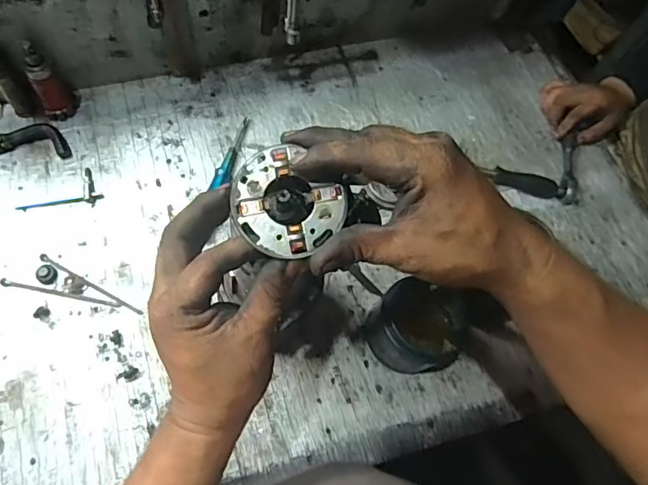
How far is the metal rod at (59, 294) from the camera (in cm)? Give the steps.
Edges: (0, 281), (115, 304)
Real span across the line of sight ~ 14.3 cm
Span in the image = sqrt((115 - 0)**2 + (304 - 281)**2) = 117 px
Focal length ~ 500 px
Depth = focal length * real span / span in the image = 500 * 14.3 / 117 = 61.1 cm
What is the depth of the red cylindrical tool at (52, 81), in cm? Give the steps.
Edges: (25, 40), (65, 120)
Real span across the line of sight ~ 11.9 cm
Span in the image = sqrt((65 - 25)**2 + (120 - 40)**2) = 89 px
Depth = focal length * real span / span in the image = 500 * 11.9 / 89 = 66.9 cm
